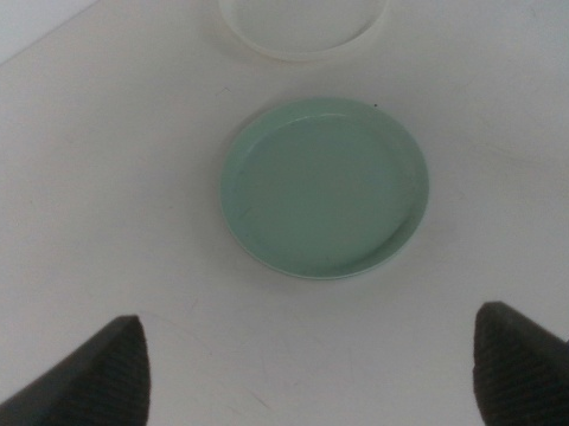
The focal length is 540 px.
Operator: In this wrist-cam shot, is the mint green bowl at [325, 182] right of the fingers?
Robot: Yes.
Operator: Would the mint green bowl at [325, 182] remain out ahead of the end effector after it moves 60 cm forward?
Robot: No.
